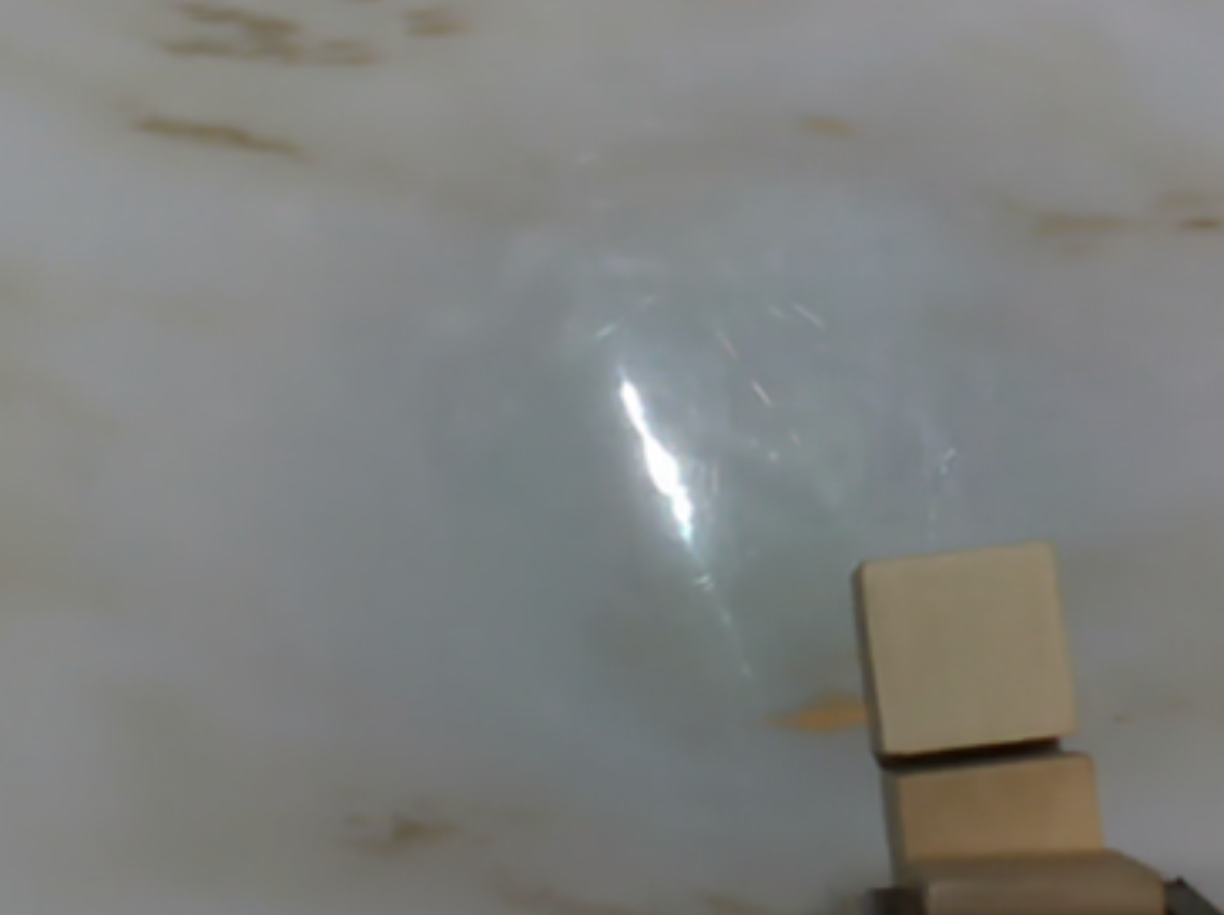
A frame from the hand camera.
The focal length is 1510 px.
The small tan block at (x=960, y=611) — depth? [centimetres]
About 22.8 centimetres from the camera.
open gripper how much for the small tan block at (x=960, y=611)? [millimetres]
31 millimetres, roughly.
